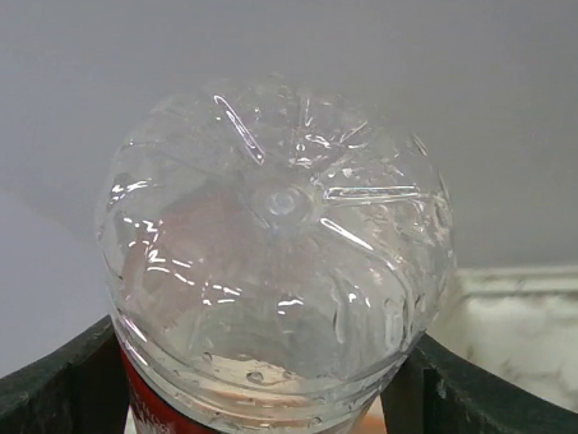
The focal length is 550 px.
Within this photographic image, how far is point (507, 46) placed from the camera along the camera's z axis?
15.69 inches

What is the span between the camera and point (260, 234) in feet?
0.323

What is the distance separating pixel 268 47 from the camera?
0.466 m

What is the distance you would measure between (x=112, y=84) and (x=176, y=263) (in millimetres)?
518

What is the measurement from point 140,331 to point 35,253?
0.905m

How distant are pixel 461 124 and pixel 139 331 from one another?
1.400 ft

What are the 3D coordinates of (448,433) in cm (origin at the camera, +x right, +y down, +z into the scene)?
(2.5, 3.4, 8.4)

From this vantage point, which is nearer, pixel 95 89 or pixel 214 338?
pixel 214 338

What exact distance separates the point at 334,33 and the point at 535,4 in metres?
0.141

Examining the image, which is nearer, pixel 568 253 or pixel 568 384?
pixel 568 384

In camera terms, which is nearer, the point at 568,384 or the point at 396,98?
the point at 396,98

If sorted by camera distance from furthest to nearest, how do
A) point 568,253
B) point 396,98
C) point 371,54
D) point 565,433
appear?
point 568,253 → point 396,98 → point 371,54 → point 565,433

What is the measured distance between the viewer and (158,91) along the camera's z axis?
0.553 meters

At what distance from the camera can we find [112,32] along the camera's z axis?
19.79 inches

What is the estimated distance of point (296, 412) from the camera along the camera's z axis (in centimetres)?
9.4

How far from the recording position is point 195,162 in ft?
0.349

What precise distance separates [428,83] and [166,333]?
0.398 m

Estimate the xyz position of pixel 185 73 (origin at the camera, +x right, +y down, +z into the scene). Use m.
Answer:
(-0.096, -0.132, 0.520)

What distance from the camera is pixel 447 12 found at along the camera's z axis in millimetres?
391

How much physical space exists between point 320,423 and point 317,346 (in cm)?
1.5

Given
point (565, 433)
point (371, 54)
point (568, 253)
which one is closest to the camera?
point (565, 433)

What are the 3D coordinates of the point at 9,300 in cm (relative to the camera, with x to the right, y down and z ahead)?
(-44.5, 13.3, 86.1)

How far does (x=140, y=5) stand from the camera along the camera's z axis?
0.467 metres
